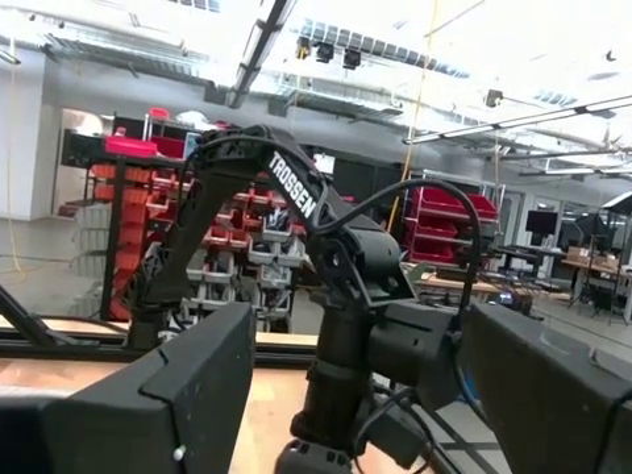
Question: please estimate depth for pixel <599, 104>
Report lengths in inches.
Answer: roughly 190.8 in

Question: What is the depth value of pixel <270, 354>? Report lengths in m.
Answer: roughly 0.758 m

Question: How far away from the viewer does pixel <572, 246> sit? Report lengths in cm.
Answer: roughly 518.4 cm

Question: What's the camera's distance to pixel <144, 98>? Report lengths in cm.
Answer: roughly 539.9 cm

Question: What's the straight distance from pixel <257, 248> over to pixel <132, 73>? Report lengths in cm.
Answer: roughly 401.2 cm

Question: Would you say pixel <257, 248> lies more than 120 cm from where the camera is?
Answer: yes

